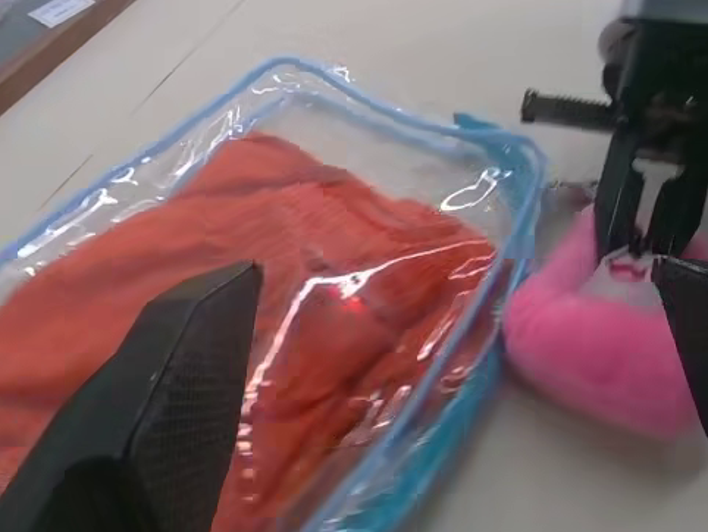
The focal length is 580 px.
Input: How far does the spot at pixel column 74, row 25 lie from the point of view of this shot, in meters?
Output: roughly 0.440m
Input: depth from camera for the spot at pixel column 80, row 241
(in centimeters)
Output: roughly 30.4cm
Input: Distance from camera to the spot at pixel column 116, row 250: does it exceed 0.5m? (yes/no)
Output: no
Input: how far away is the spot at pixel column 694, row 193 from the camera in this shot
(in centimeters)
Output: roughly 19.0cm
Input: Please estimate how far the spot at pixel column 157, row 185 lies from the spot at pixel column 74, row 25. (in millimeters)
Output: roughly 212mm
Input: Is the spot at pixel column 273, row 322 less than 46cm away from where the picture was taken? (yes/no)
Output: yes
